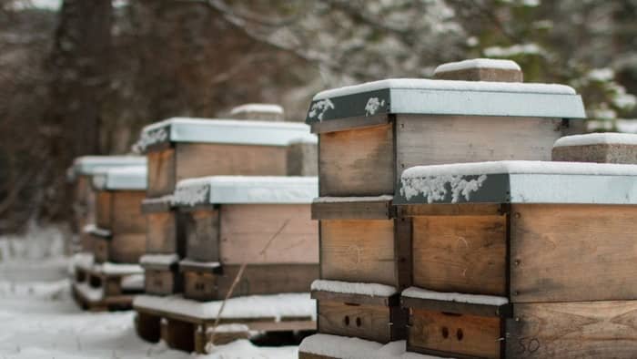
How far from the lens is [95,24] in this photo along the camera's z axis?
1941cm

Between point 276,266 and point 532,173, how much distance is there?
326cm

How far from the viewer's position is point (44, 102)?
20.5 meters

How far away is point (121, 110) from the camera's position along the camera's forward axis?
20.8 metres

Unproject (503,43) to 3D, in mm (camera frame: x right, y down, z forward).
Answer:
(2873, -2111, 14703)

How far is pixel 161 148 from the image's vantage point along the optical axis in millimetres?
8008

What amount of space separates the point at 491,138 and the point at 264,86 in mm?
18066

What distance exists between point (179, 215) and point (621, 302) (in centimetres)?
420

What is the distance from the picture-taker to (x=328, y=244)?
565cm

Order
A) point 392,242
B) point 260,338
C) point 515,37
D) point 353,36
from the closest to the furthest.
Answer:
point 392,242 → point 260,338 → point 515,37 → point 353,36

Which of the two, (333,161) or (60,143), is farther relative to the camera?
(60,143)

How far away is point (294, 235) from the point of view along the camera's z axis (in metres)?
7.22

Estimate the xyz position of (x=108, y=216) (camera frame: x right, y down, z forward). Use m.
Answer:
(-2.44, 0.43, 11.02)

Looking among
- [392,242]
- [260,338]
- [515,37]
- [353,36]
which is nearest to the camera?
[392,242]

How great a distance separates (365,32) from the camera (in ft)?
61.9

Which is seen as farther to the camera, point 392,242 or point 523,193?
point 392,242

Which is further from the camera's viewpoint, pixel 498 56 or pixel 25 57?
pixel 25 57

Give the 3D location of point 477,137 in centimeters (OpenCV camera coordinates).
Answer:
(91, -24, 543)

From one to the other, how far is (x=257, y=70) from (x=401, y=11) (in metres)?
5.94

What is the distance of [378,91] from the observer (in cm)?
526

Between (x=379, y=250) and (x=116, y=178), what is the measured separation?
563cm

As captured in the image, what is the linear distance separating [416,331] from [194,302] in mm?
2852

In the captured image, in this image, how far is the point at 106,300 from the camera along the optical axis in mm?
10344
